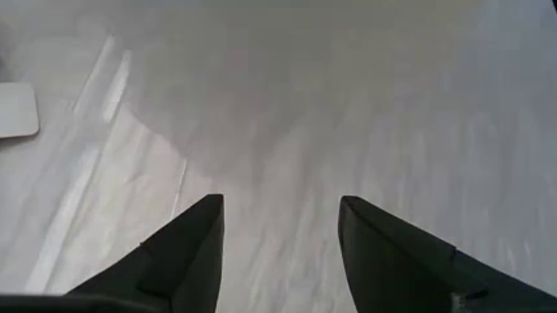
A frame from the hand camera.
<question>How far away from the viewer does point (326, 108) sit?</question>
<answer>25.5 centimetres, roughly.</answer>
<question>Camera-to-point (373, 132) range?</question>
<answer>25.4 centimetres, roughly.</answer>
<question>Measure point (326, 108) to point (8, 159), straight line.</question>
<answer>Looks like 17.4 centimetres.</answer>
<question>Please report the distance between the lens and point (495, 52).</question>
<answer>Close to 32.0 centimetres.</answer>
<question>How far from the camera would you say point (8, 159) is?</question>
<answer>I'd estimate 19.0 centimetres.</answer>
